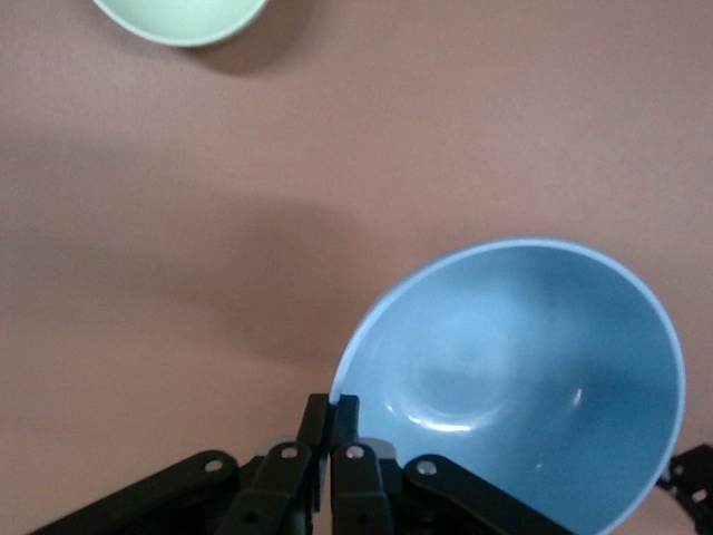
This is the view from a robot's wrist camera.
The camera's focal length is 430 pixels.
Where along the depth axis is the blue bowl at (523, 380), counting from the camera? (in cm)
About 21.0 cm.
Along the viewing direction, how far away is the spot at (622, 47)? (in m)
Its depth is about 0.335 m.
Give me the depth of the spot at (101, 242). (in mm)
Approximately 355 mm.
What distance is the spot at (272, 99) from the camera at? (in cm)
The depth is 33.3 cm.
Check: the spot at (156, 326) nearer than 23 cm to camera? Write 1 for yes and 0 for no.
0
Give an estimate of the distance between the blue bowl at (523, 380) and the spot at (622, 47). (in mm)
Around 289 mm, point to point.
